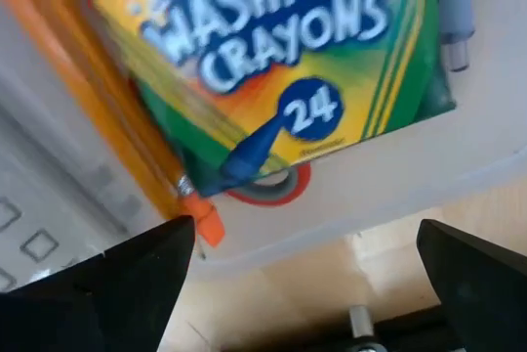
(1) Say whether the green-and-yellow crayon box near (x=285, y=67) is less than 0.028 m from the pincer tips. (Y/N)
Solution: N
